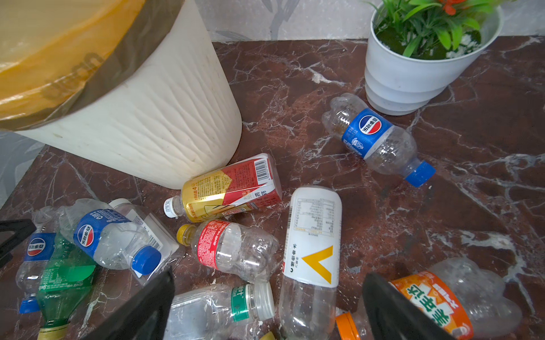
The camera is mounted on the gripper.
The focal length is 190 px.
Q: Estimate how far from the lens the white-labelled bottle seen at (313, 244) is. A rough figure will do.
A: Approximately 0.21 m.
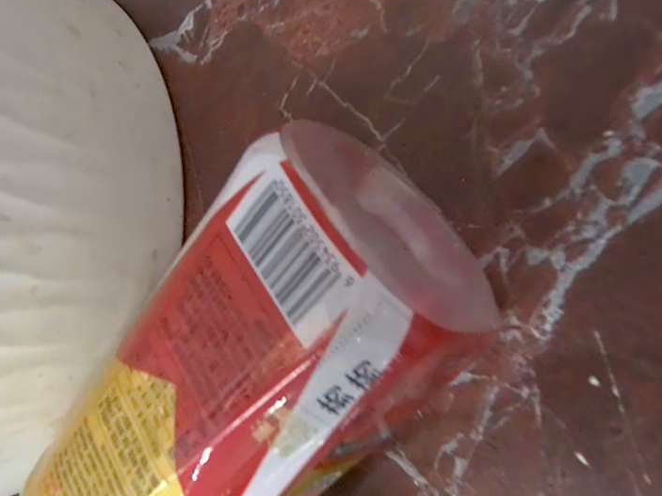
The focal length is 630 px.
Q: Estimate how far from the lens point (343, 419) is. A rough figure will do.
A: Approximately 0.14 m.
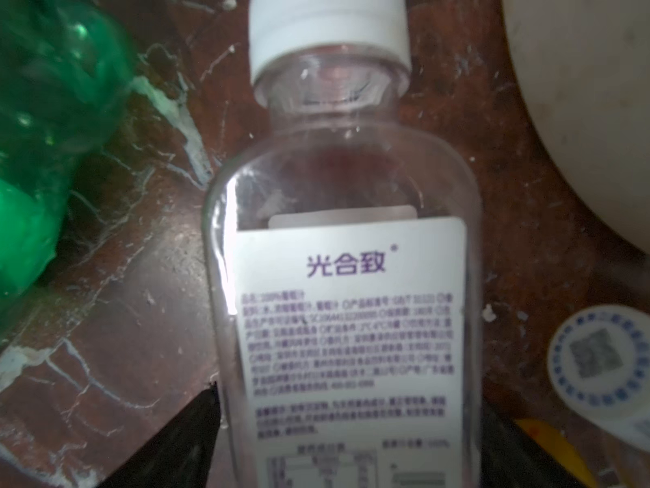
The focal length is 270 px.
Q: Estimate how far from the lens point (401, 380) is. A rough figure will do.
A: Approximately 0.06 m.
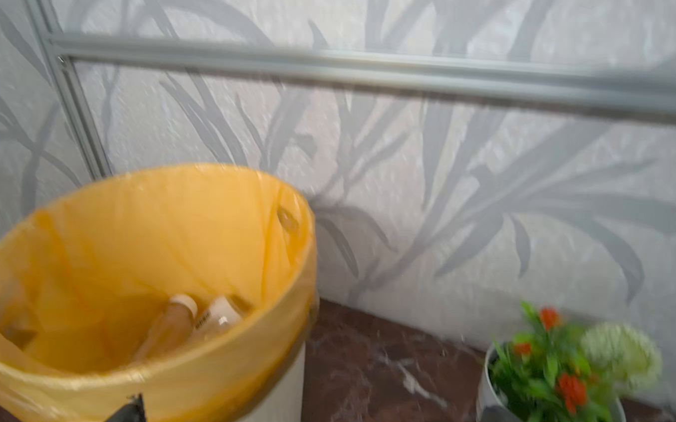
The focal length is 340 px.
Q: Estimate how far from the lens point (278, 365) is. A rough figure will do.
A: Approximately 0.25 m.
